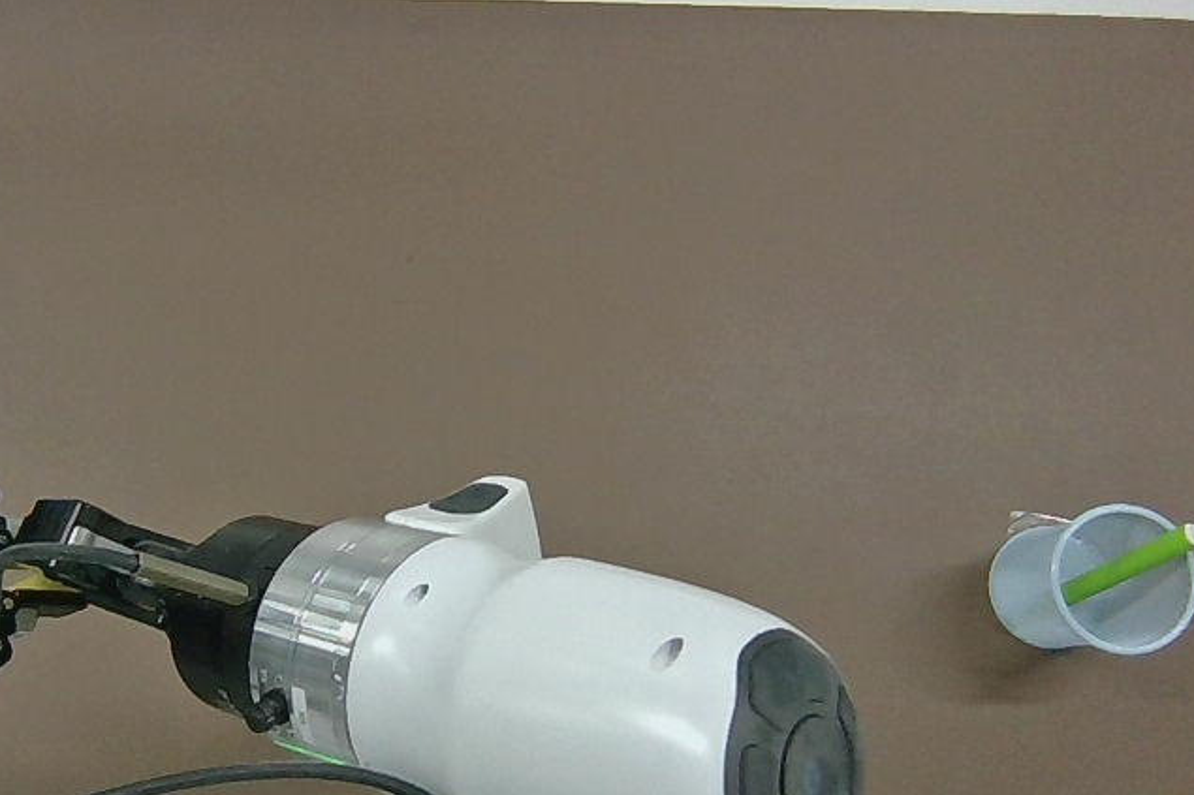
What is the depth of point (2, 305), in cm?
89.8
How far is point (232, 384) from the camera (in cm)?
89.5
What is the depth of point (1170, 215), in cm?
92.7
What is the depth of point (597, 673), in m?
0.34
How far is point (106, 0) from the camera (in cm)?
92.9
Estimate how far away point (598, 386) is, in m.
0.90
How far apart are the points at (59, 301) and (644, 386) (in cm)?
41.2
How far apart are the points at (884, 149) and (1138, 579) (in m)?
0.34
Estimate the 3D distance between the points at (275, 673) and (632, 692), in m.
0.13
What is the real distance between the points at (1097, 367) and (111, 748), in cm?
72.5
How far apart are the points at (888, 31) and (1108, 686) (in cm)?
48.7
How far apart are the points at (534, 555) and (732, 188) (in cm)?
53.3
